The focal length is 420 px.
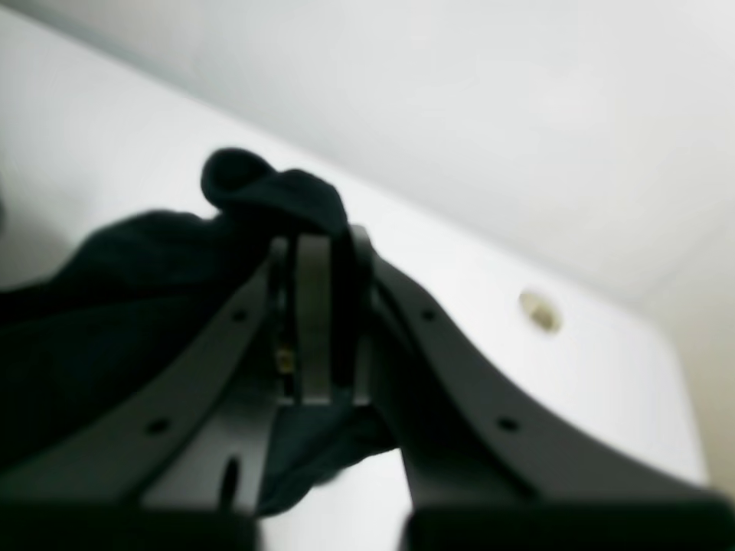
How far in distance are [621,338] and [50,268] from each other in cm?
75.4

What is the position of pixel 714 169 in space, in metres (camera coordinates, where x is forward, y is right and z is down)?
(0.569, 0.441, -0.136)

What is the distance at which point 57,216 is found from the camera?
15.51 inches

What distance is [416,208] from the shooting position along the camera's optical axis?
0.659 metres

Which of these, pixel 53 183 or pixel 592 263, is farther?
pixel 592 263

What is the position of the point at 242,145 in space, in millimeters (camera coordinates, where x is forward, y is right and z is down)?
(565, -173, -178)

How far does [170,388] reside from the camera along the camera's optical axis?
6.3cm

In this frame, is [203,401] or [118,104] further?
[118,104]

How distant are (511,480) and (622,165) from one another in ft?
2.120

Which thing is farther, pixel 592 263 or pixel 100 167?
pixel 592 263

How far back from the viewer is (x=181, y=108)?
55.3 cm

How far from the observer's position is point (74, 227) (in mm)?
396

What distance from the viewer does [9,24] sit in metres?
0.505

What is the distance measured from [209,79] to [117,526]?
684 mm

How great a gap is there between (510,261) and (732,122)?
0.997ft

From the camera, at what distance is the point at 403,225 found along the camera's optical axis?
2.045 ft

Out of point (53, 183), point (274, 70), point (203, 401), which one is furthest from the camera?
point (274, 70)

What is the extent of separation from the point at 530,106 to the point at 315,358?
1.838 feet

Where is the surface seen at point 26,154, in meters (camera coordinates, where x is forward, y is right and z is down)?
(0.415, -0.363, -0.128)

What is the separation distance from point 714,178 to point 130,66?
0.794m

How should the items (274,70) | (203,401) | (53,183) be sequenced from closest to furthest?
(203,401) < (53,183) < (274,70)

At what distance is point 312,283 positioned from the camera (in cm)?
9.9

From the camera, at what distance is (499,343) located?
558 mm
